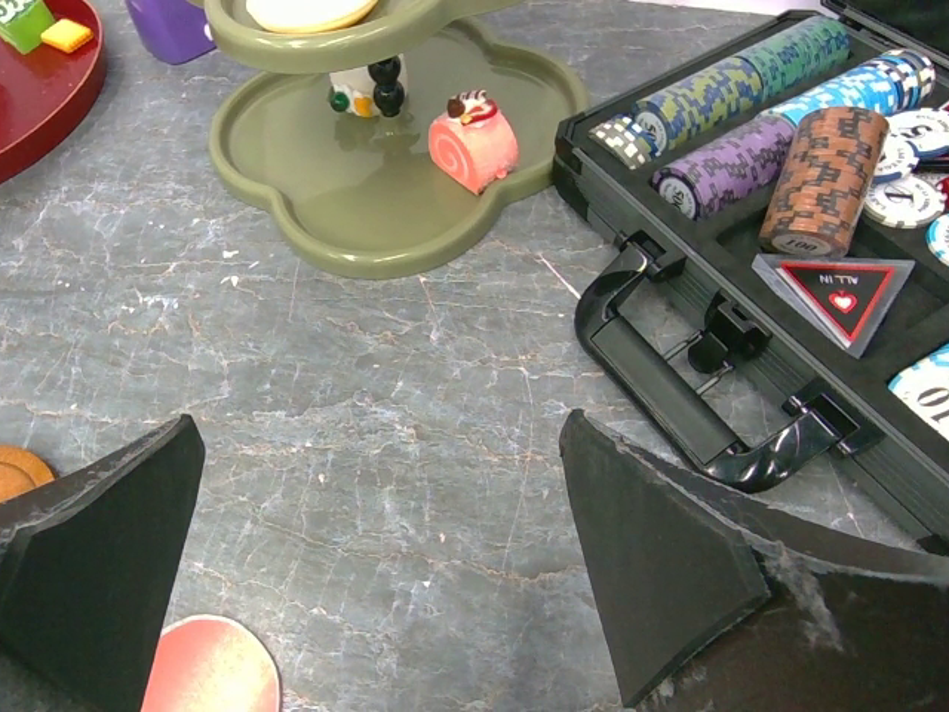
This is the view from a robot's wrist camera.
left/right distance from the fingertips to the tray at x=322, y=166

46 millimetres to the left

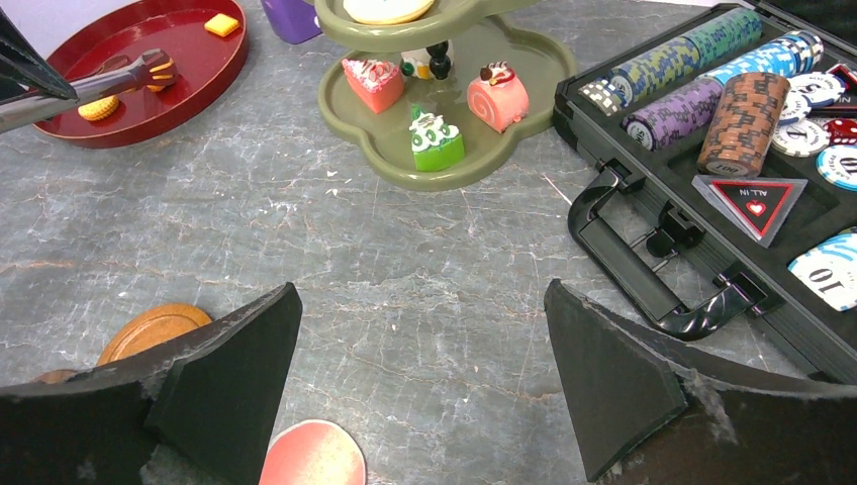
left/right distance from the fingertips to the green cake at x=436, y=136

10 millimetres to the right

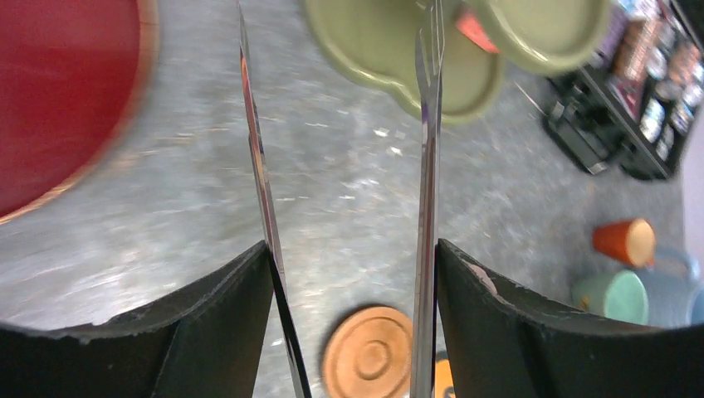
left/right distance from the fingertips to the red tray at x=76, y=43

202 millimetres to the left

